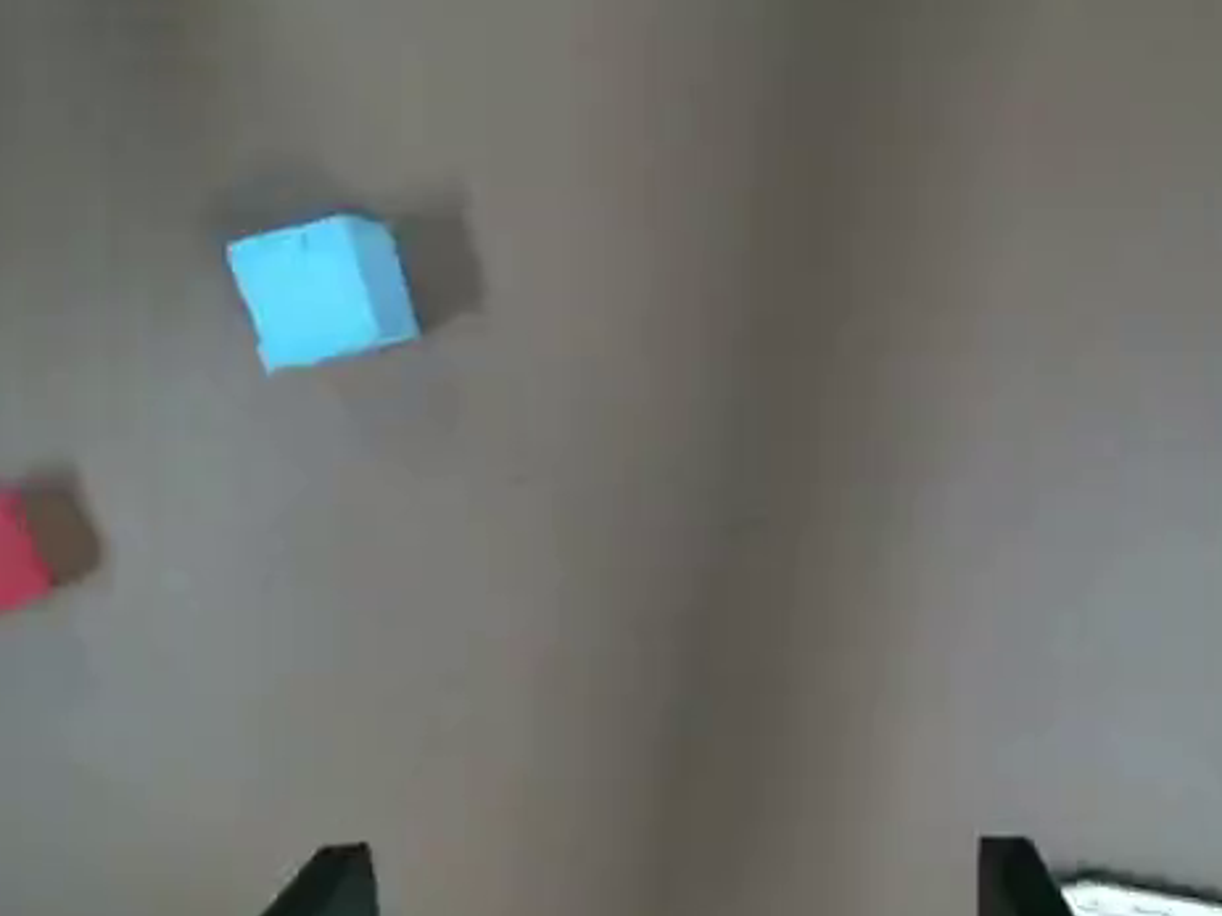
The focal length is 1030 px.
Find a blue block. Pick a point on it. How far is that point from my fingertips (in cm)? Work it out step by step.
Where the fingertips would meet: at (686, 845), depth ≈ 15.6 cm
Blue block: at (325, 291), depth ≈ 48.2 cm
Forward = object depth - fingertip depth = 48.2 - 15.6 = 32.6 cm
Right of the fingertips ≈ -18.9 cm
Down from the fingertips ≈ -14.7 cm
Straight-line distance = √(forward² + right² + down²) = √(32.6² + (-18.9)² + (-14.7)²) = 40.4 cm
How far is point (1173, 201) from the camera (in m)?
0.537
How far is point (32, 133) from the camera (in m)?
0.526
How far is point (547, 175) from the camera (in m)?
0.532
